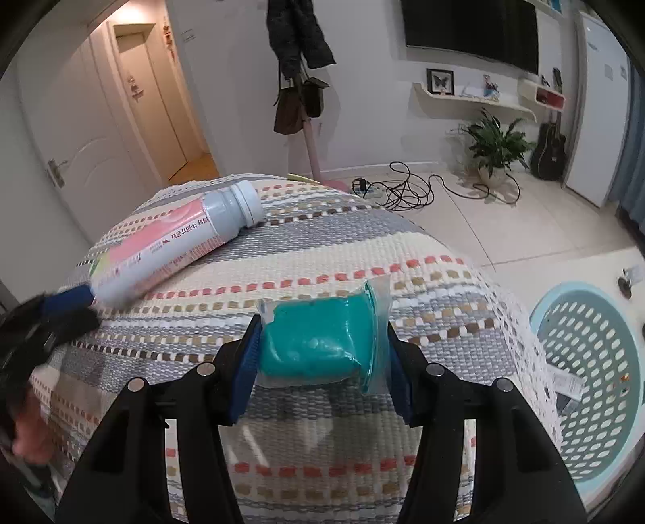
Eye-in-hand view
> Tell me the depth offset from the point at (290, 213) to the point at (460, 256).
-2.0 inches.
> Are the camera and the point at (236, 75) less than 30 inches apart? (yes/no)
No.
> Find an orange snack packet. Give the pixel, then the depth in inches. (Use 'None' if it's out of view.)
None
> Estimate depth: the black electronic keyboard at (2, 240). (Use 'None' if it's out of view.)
None
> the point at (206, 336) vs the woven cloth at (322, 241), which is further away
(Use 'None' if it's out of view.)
The woven cloth at (322, 241).
